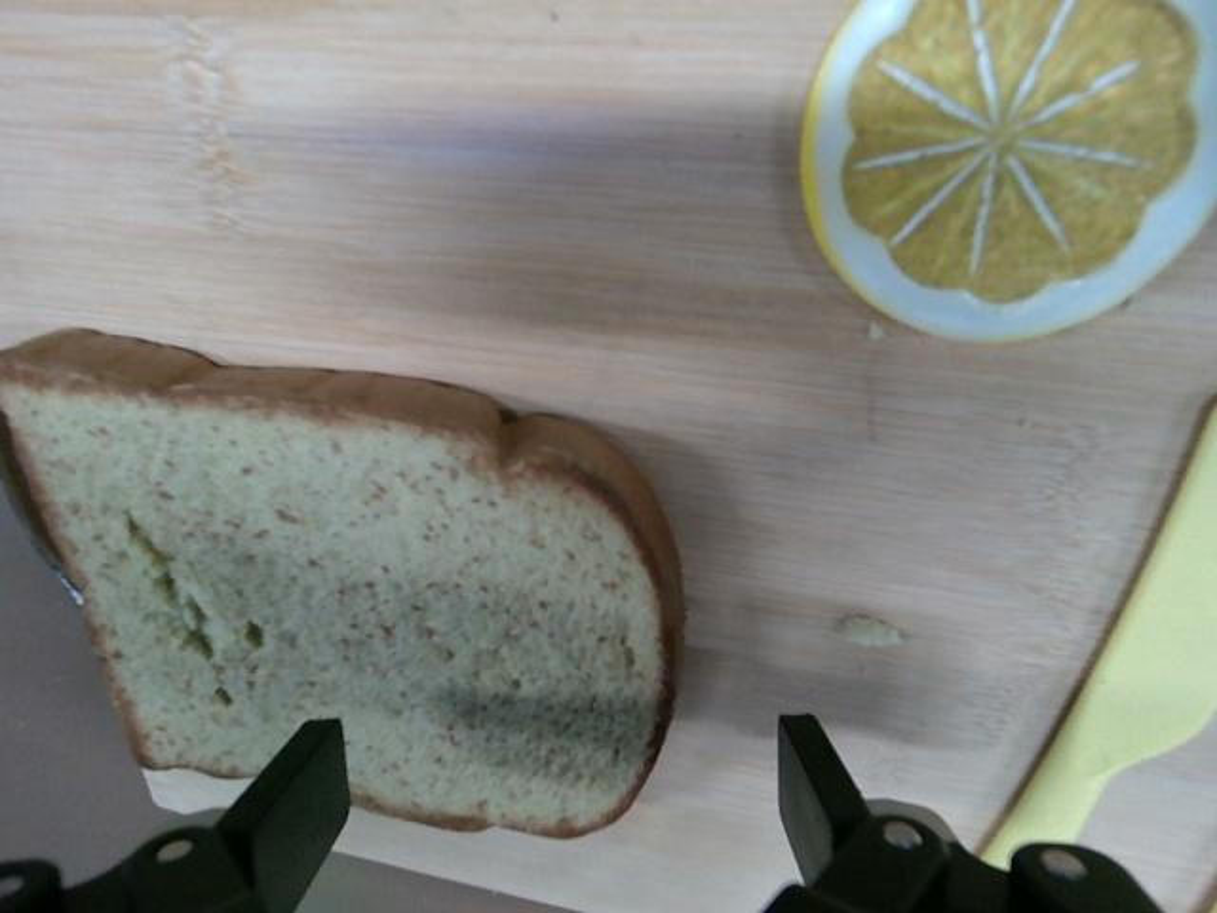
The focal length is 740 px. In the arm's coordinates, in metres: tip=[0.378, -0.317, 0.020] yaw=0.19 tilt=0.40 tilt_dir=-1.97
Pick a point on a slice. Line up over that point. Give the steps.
Slice: pixel (293, 546)
Where the gripper would land: (564, 727)
Offset right in the picture ≈ -0.055 m
Offset up in the picture ≈ 0.043 m
Picture right, in the arm's axes = (cos(yaw), sin(yaw)) = (cos(0.19), sin(0.19)) = (0.982, 0.189)
Picture up, in the arm's axes = (-sin(yaw), cos(yaw)) = (-0.189, 0.982)
Move = offset right · picture right + offset up · picture up = -0.055 · (0.982, 0.189) + 0.043 · (-0.189, 0.982) = (-0.062, 0.032) m
Target = tip + move = (0.378, -0.317) + (-0.062, 0.032) = (0.316, -0.285) m
Length of the move = √((-0.062)² + 0.032²) = 0.070 m
Lined up to begin with (within 0.02 m)? 0.070 ≥ 0.02, so no
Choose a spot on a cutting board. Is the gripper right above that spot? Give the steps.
Cutting board: pixel (525, 200)
Where the gripper would land: (564, 727)
Offset right in the picture ≈ -0.006 m
Offset up in the picture ≈ 0.110 m
Picture right, in the arm's axes = (cos(yaw), sin(yaw)) = (cos(0.19), sin(0.19)) = (0.982, 0.189)
Picture up, in the arm's axes = (-sin(yaw), cos(yaw)) = (-0.189, 0.982)
Move = offset right · picture right + offset up · picture up = -0.006 · (0.982, 0.189) + 0.110 · (-0.189, 0.982) = (-0.027, 0.107) m
Target = tip + move = (0.378, -0.317) + (-0.027, 0.107) = (0.351, -0.210) m
Length of the move = √((-0.027)² + 0.107²) = 0.110 m
Lined up (within 0.02 m)? 0.110 ≥ 0.02, so no
